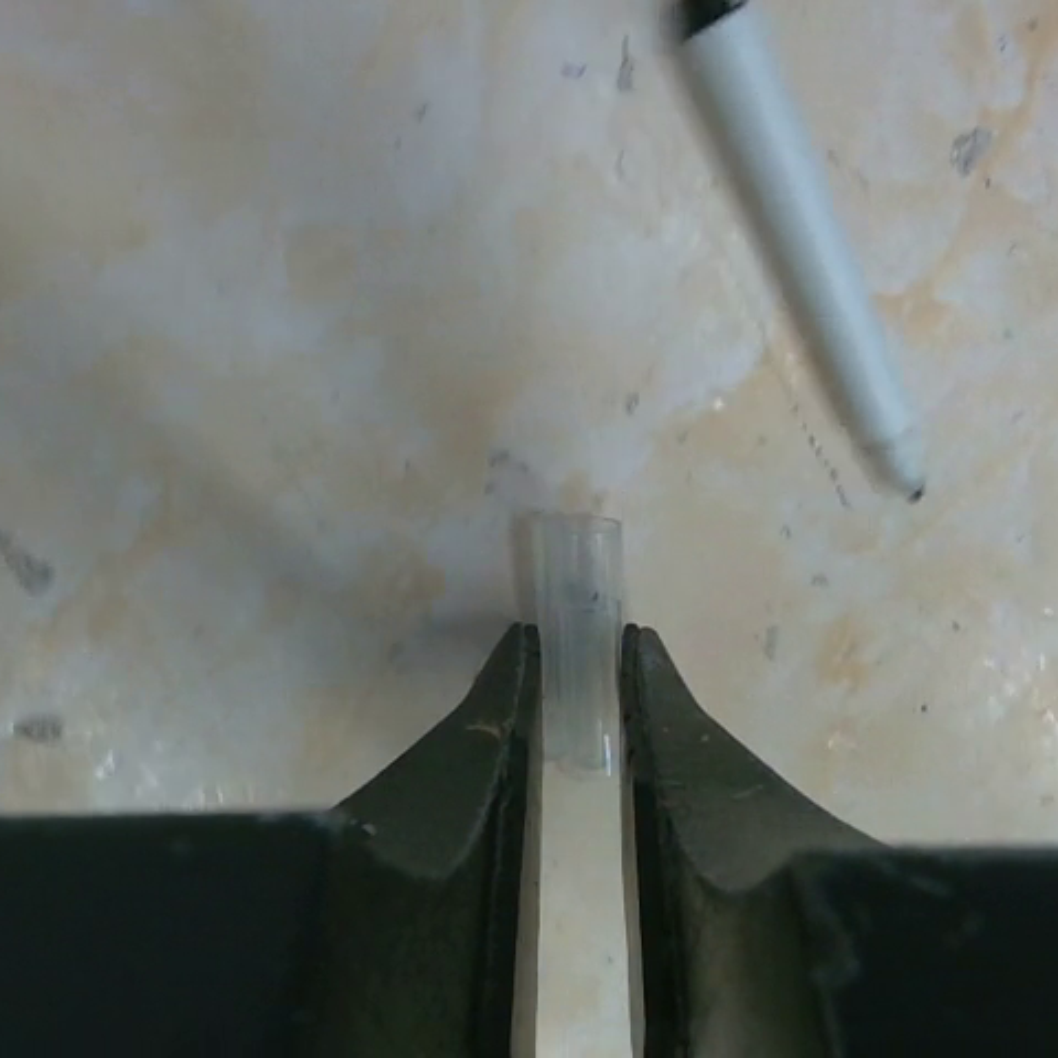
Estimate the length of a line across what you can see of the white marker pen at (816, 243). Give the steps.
Real size ≈ 1.2 cm
Edge pixels: (772, 262), (843, 233)
Apparent size = √((843 - 772)² + (262 - 233)²) = 77 px
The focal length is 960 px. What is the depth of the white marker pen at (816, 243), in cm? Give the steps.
Distance from the camera = focal length × real size / apparent size = 960 × 1.2 / 77 = 15.0 cm
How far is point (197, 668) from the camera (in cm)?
14.1
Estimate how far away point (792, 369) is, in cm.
15.2
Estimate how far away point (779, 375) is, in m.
0.152
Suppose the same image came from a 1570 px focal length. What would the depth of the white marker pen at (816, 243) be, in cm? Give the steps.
Distance from the camera = focal length × real size / apparent size = 1570 × 1.2 / 77 = 24.5 cm
